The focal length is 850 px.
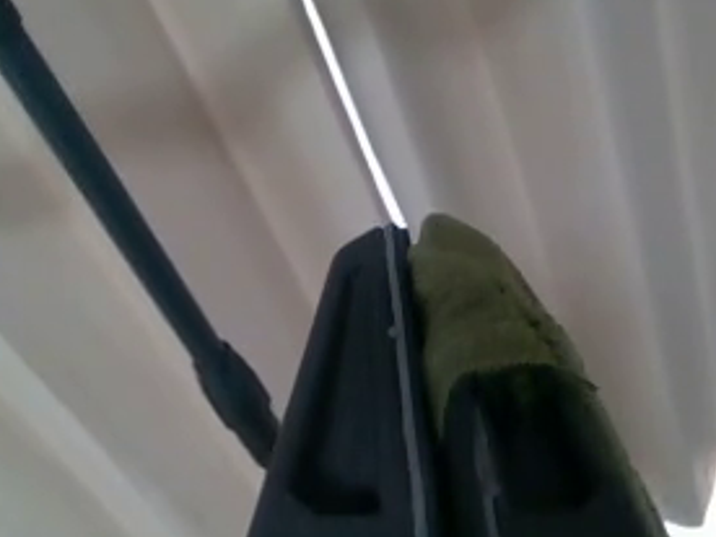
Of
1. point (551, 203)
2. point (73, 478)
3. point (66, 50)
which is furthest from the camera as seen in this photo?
point (73, 478)

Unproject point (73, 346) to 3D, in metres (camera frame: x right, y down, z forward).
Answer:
(-0.289, 0.080, 0.859)

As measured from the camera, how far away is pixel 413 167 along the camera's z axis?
74.9cm

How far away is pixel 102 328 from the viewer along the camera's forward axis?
2.825ft

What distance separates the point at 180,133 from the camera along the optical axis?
0.736m

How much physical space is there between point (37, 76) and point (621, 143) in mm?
554

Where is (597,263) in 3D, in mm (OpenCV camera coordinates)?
(243, -5, 866)

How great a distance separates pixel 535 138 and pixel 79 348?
496 mm

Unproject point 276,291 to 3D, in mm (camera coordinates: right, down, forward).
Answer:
(-84, 24, 872)

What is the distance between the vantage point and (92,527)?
1111mm

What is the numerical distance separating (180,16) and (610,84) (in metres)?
0.357

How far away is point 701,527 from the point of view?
119.0cm

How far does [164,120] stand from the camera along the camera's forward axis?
0.723 meters

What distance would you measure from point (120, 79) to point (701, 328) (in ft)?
2.257

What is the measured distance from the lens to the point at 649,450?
106.8 centimetres

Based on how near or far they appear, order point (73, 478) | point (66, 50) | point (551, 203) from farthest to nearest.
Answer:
point (73, 478) > point (551, 203) > point (66, 50)

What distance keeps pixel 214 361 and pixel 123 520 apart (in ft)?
2.472

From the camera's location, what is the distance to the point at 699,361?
1002mm

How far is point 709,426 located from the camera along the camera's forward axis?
1.090 meters

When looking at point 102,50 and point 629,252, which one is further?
point 629,252

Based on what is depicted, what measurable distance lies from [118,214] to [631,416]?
0.805 meters

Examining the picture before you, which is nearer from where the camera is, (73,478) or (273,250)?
(273,250)

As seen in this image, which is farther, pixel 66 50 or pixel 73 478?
pixel 73 478
